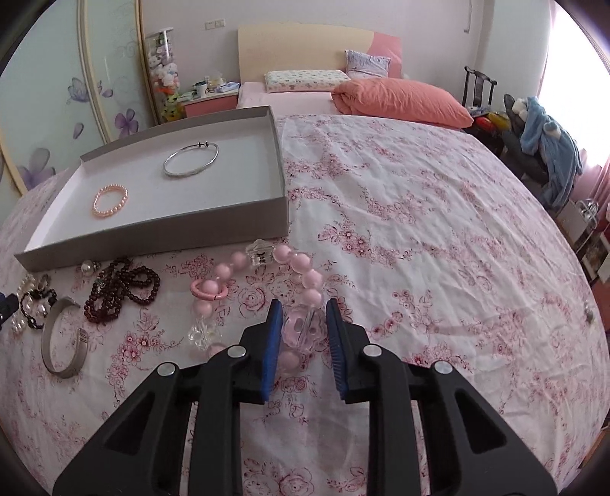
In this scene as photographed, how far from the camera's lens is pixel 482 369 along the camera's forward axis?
0.099m

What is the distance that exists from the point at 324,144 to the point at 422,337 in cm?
22.6

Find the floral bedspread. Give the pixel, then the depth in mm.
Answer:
(439, 237), 167 mm

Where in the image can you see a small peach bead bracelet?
[109, 200]

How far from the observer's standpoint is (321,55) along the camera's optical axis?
60.04 inches

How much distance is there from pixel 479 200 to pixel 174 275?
0.297m

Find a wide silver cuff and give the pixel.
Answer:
(63, 340)

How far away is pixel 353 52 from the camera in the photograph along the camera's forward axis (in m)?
1.456

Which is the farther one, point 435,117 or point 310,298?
point 435,117

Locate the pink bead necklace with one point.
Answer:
[263, 284]

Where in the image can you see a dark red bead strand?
[122,290]

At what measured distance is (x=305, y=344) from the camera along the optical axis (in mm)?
115

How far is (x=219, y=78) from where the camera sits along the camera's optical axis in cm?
152.1

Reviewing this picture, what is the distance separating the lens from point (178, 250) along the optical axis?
5.98 inches

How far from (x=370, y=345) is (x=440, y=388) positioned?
0.101ft

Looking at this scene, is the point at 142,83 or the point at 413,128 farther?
the point at 142,83

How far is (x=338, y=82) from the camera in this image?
4.603 ft

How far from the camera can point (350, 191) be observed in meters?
0.199

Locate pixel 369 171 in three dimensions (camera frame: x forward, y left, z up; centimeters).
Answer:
(22.1, -6.5, 7.6)

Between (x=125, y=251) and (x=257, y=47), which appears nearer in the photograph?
(x=125, y=251)

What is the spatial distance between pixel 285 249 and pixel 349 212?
6.2 centimetres

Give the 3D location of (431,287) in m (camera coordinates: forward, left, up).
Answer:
(0.138, -0.084, -0.026)

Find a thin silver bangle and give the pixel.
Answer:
[191,164]
